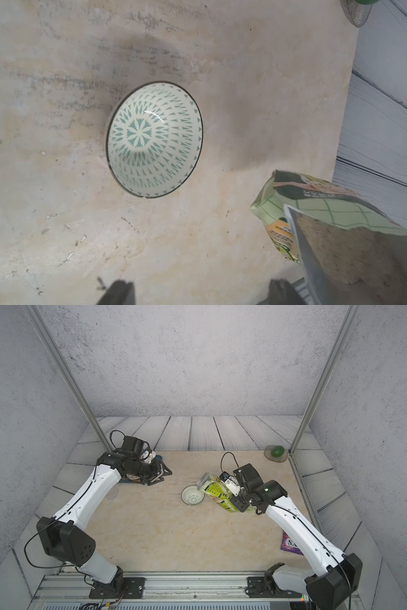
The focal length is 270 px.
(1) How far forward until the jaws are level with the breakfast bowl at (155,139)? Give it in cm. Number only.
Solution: 23.4
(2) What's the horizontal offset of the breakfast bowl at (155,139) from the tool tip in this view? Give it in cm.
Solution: left: 4.5
